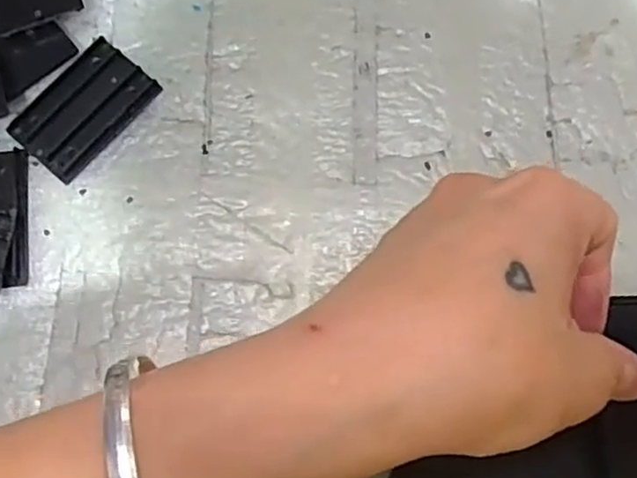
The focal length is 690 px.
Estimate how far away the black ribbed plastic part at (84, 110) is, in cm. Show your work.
Endpoints: (131, 61), (35, 158)
Real size ~ 5.5 cm
Apparent size = sqrt((131 - 35)**2 + (158 - 61)**2) = 136 px
Depth = focal length * real size / apparent size = 690 * 5.5 / 136 = 27.9 cm
